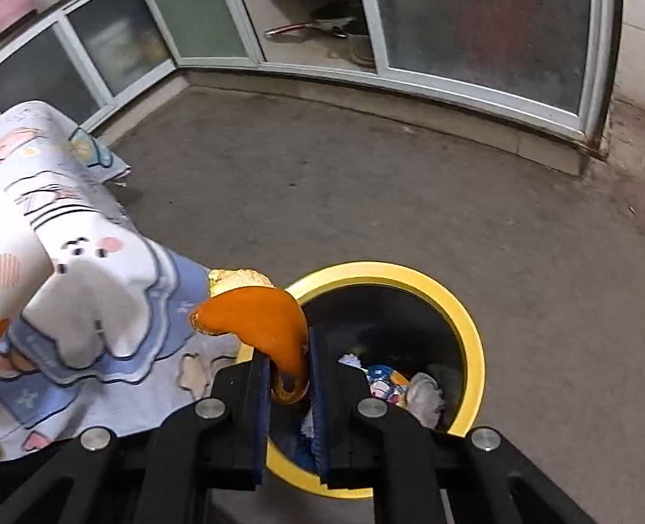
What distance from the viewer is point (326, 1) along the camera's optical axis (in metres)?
1.291

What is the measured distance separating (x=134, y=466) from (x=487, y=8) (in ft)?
3.049

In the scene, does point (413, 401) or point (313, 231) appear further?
point (313, 231)

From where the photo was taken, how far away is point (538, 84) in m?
0.696

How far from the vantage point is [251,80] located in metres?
1.359

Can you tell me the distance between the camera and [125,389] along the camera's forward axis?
0.892 ft

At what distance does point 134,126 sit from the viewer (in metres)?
1.556

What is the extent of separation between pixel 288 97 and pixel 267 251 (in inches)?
29.10

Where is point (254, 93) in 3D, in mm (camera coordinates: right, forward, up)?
(-272, 1409, 699)

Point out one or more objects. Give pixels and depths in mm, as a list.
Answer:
- bin (390, 332): 538 mm
- curled orange peel (257, 323): 125 mm

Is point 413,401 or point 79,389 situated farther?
point 413,401

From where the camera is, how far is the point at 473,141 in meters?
0.950

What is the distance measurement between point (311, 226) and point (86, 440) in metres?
0.845

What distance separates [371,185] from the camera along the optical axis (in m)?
0.933

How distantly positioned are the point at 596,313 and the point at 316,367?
2.441ft

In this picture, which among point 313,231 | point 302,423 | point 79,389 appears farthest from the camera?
point 313,231

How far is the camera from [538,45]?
619mm

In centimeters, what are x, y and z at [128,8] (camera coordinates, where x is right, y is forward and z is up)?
(-87.8, 124.7, 117.2)
